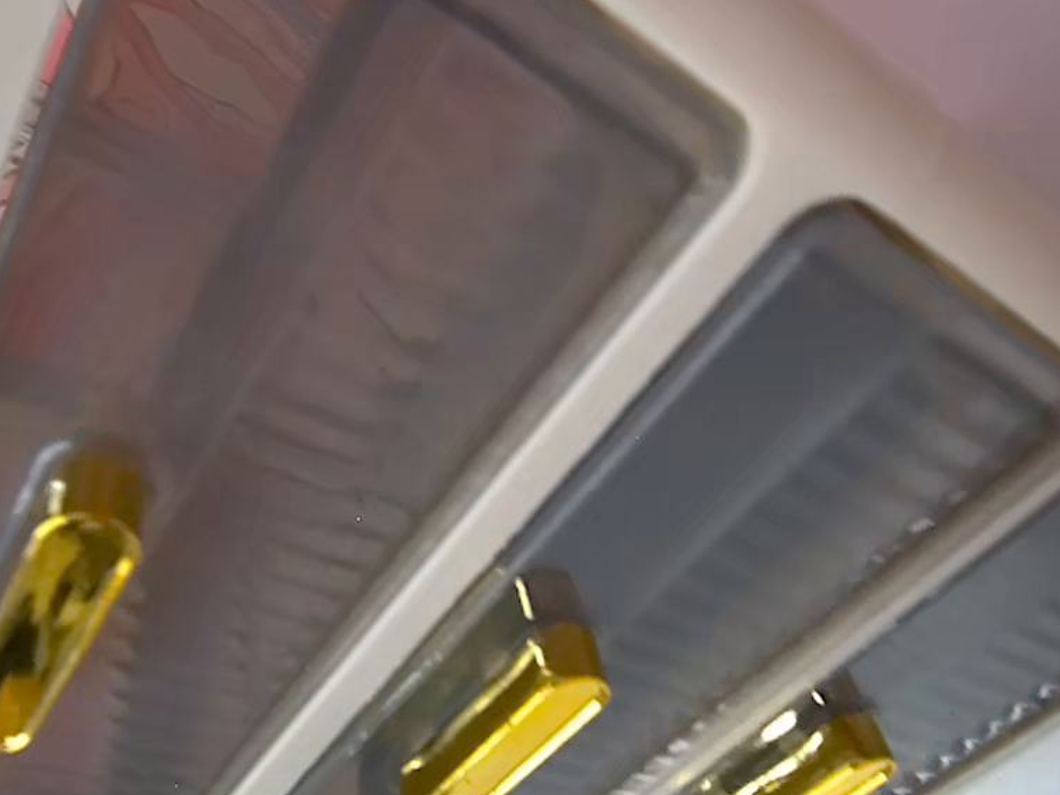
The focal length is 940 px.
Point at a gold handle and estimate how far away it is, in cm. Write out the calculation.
Pixel: (48, 598)
Endpoints: (6, 584), (105, 622)
Size in pixels = sqrt((105 - 6)^2 + (622 - 584)^2) = 106 px
Actual size: about 1.4 cm
Depth = focal length * actual size / size in pixels = 940 * 1.4 / 106 = 12.4 cm
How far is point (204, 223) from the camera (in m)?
0.097
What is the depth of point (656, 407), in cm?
11.9
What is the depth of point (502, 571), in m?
0.135
